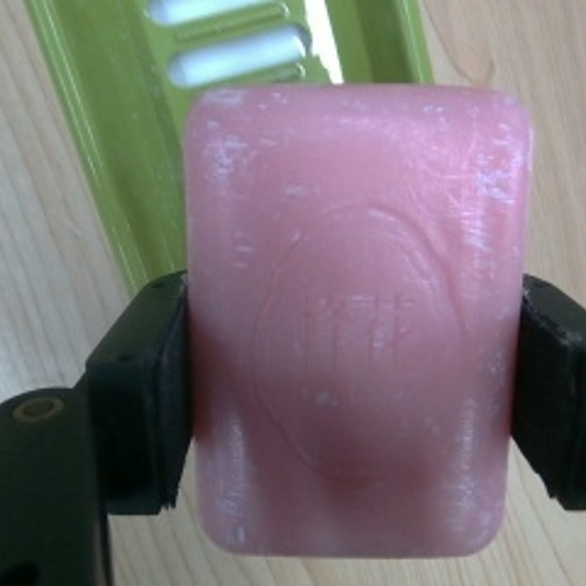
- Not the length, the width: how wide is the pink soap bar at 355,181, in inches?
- Probably around 2 in.
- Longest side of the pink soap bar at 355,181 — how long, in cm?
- 7 cm, roughly.
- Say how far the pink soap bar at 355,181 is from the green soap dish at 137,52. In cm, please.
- I get 11 cm.
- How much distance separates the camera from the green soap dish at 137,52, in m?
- Roughly 0.15 m.
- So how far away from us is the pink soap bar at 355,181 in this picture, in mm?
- Estimated at 73 mm.
